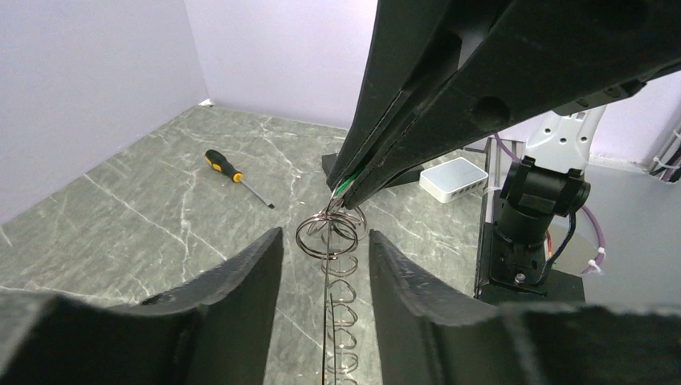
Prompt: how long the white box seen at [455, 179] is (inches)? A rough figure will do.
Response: 5 in

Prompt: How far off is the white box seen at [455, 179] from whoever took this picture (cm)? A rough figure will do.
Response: 59 cm

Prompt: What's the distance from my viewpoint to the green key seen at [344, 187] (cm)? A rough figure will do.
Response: 13 cm

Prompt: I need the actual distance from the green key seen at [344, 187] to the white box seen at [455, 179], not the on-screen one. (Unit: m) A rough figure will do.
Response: 0.50 m

